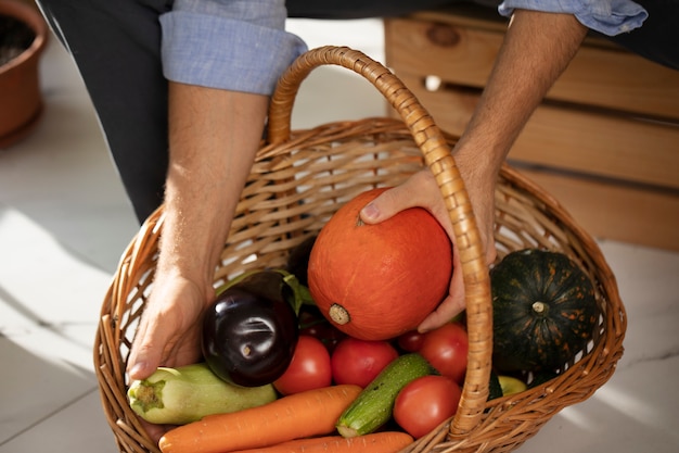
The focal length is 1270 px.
* **the orange pumpkin seen at 380,269 camera depth (m):** 1.23
* **camera range to the spot at 435,268 (m):** 1.24
* **camera-to-red tomato seen at 426,404 distance (m):** 1.20
* **camera-to-shirt cuff seen at 226,52 distance (m):** 1.36
* **range the green kabocha squash seen at 540,311 to the red tomato seen at 426,404 (m):** 0.18
* **depth to the green zucchini seen at 191,395 (m):** 1.23
* **estimated depth of the green kabocha squash seen at 540,311 (m):** 1.30
